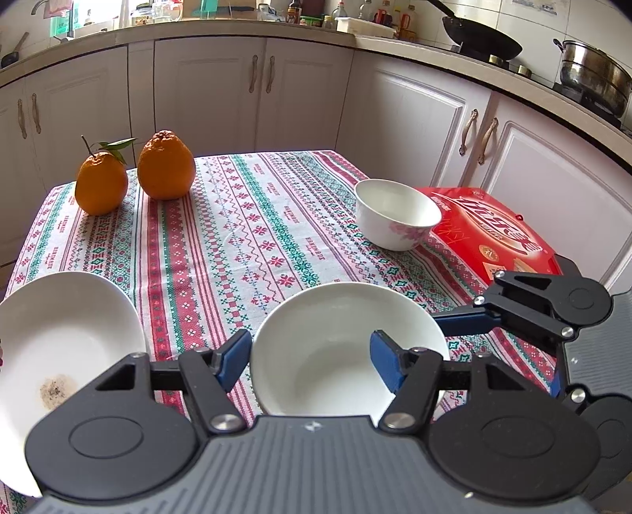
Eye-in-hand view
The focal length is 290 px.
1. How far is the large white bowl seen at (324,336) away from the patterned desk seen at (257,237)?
18.4cm
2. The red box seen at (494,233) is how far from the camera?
46.0cm
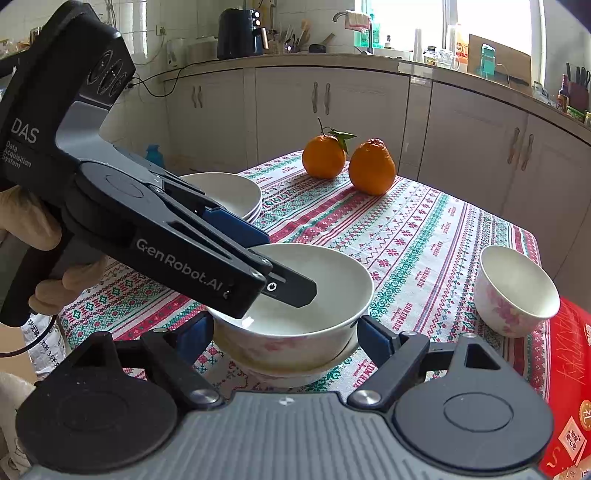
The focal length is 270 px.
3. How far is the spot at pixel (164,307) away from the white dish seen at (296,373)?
16.7cm
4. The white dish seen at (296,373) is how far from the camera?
13.1cm
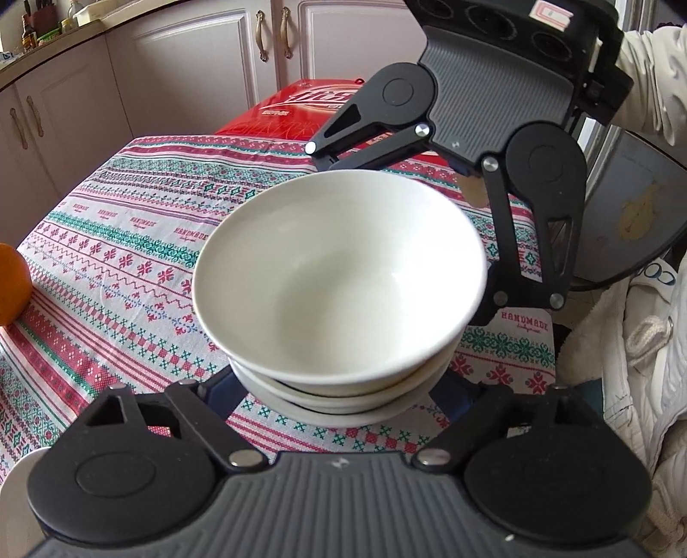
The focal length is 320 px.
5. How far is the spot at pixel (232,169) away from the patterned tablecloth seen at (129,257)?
15.4cm
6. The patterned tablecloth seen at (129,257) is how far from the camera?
24.4cm
